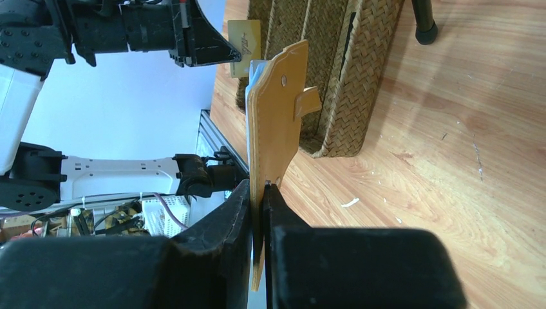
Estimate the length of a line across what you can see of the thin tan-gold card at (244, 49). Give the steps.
Real span: about 8.7 cm
Edges: (243, 20), (245, 77)
Span in pixels = sqrt((245 - 243)^2 + (77 - 20)^2) = 57 px
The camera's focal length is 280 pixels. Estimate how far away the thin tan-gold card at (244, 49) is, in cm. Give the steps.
Distance = focal length * real span / span in pixels = 280 * 8.7 / 57 = 42.7 cm
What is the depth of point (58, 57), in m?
0.309
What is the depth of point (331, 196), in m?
0.396
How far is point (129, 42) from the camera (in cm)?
33.8
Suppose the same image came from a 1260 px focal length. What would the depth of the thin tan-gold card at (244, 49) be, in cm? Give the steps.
Distance = focal length * real span / span in pixels = 1260 * 8.7 / 57 = 192.3 cm
